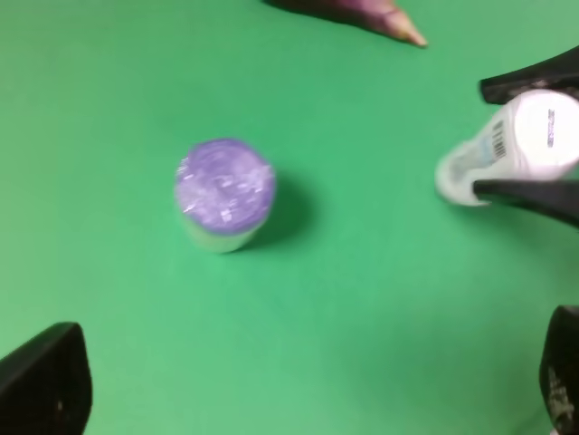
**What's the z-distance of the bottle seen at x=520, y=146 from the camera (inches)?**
Close to 11.5 in.

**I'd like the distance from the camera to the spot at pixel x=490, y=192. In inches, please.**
Roughly 12.3 in from the viewpoint.

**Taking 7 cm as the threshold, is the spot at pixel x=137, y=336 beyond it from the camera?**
Yes.

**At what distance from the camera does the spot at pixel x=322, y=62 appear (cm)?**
The depth is 50.0 cm.

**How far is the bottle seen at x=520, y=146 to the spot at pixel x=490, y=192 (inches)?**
Roughly 1.2 in in a straight line.

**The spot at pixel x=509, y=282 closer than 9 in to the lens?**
No.

